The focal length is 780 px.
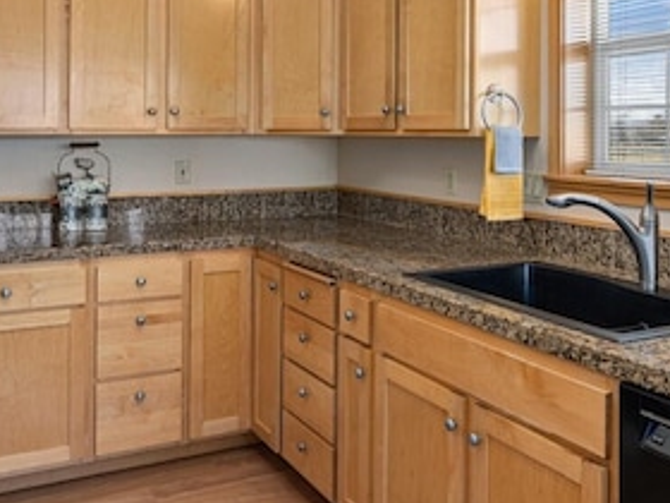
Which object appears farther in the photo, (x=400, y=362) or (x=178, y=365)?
(x=178, y=365)

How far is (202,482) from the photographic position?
3130 mm

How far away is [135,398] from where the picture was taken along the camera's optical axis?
10.2ft

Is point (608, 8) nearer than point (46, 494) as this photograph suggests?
Yes

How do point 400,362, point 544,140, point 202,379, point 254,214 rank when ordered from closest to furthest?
point 400,362 → point 544,140 → point 202,379 → point 254,214

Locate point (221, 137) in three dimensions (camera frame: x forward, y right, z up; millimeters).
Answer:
(3830, -562, 562)

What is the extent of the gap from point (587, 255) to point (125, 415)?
1838mm

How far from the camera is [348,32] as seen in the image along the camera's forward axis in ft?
11.0

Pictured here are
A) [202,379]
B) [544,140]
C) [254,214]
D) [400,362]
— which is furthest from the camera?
[254,214]

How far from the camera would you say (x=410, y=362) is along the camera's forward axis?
2206 mm

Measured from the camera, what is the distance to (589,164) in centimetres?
267

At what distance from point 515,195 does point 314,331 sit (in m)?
0.84

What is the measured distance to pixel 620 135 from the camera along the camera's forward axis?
2.57m

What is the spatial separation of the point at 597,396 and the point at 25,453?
220 centimetres

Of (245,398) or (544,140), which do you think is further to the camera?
(245,398)

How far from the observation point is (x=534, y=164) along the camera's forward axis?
2.77 meters

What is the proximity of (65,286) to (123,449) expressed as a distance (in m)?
0.69

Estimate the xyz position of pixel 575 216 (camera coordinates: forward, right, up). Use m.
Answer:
(2.61, 0.79, 0.12)

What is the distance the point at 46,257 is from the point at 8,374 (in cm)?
45

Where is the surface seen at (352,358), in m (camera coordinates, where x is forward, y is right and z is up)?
(2.52, 0.06, -0.34)

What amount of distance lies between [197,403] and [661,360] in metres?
2.14

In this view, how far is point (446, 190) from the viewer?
3.27 meters

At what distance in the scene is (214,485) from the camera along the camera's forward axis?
311cm
